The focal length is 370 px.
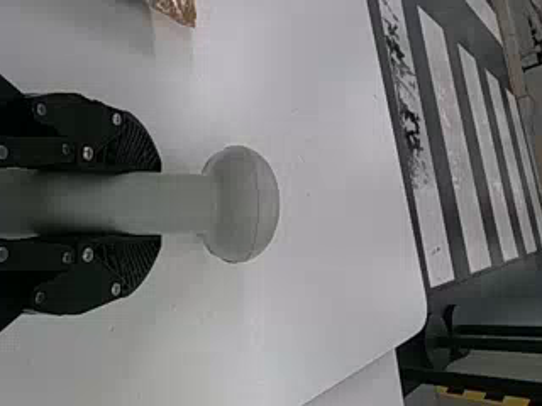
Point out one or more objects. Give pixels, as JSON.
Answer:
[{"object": "scanner", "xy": [239, 203]}]

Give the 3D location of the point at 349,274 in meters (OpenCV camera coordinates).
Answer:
(0.084, 0.077, 0.393)

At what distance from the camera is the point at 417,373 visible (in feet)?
4.410

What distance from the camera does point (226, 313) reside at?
0.279 meters

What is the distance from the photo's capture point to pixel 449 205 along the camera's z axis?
2.693 meters

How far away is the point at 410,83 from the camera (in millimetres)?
2622

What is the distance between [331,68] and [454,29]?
4149 millimetres

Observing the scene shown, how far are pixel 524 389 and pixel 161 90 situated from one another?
1355 mm

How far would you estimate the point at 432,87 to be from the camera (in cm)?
293.2

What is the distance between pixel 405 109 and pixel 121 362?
2.566m

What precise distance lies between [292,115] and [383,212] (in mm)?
182

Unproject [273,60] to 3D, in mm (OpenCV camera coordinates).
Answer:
(3, -146, 373)

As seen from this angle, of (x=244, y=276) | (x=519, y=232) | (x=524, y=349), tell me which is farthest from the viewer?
(x=519, y=232)

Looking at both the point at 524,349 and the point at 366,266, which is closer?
the point at 366,266

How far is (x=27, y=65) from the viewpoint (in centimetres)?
21.6

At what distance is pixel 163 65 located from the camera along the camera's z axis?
28.2cm

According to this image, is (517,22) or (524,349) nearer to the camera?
(524,349)

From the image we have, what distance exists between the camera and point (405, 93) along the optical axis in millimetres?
2519
